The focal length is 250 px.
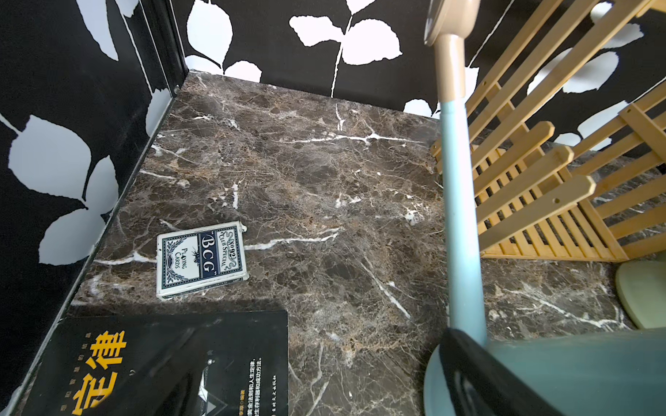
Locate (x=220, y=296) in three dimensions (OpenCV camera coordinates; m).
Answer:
(-0.126, 0.091, 0.269)

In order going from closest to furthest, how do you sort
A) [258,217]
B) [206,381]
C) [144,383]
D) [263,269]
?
1. [144,383]
2. [206,381]
3. [263,269]
4. [258,217]

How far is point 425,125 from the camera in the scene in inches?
20.51

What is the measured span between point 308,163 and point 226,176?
0.126 metres

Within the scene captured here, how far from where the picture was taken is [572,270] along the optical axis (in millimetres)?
414

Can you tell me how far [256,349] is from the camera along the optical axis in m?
0.240

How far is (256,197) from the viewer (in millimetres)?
342

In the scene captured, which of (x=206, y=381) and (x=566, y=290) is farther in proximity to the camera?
(x=566, y=290)

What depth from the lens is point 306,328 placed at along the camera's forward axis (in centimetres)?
27.7

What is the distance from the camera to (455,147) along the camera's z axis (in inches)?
7.15

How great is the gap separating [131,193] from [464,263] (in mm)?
381

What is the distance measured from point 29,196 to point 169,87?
0.289 meters

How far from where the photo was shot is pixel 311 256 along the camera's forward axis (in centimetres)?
32.0

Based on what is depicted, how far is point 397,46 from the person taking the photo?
429 mm

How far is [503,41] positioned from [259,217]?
0.494 meters

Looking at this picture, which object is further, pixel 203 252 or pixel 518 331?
pixel 518 331

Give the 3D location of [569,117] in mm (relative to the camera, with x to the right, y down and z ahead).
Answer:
(517, -186, 560)

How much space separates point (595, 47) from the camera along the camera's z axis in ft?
0.772

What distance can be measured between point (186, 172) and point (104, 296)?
0.163m

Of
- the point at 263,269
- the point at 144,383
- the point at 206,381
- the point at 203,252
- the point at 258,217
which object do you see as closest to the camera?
the point at 144,383

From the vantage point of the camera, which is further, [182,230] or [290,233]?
[290,233]

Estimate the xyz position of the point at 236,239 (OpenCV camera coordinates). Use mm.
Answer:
(-115, 35, 286)

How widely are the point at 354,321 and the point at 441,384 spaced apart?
9.9 cm
